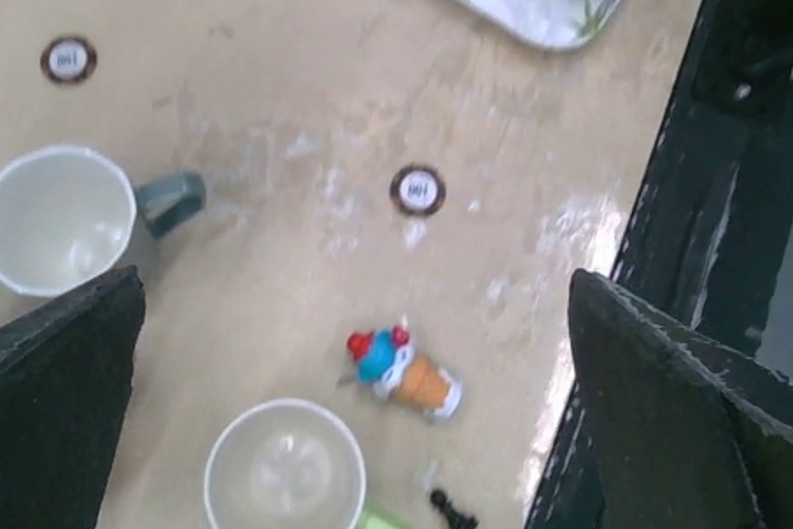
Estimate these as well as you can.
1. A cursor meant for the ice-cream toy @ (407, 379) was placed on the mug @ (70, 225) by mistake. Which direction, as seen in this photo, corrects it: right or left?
right
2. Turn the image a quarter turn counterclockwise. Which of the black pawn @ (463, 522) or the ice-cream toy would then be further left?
the ice-cream toy
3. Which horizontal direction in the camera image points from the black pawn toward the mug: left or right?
left
